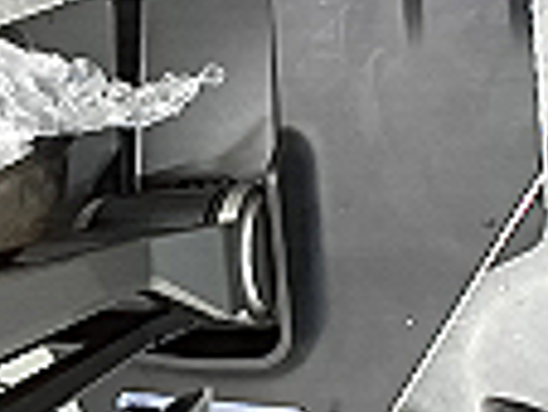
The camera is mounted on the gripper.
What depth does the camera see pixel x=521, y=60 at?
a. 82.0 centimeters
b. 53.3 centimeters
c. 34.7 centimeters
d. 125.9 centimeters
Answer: c
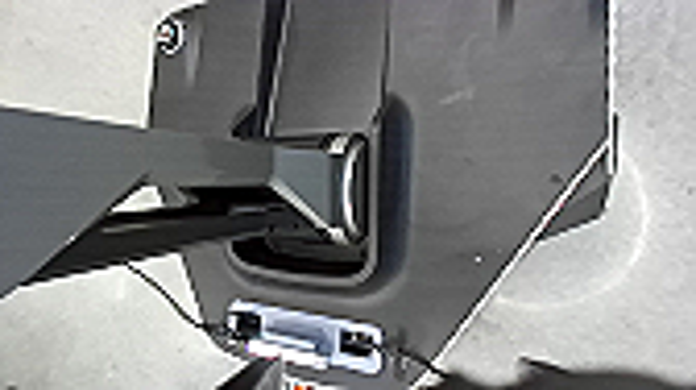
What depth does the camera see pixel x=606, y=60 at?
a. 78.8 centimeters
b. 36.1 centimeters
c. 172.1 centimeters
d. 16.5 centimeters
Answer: b
